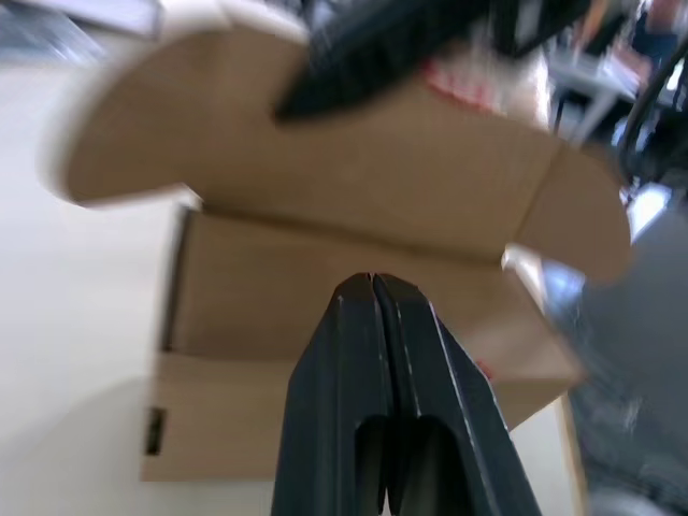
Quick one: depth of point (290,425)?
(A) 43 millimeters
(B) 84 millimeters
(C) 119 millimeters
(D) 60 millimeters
(D)

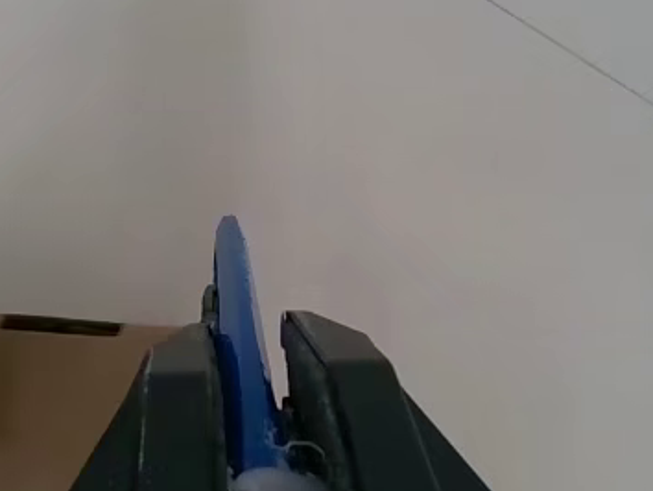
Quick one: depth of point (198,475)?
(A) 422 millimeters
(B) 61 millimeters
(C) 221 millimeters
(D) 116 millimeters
(B)

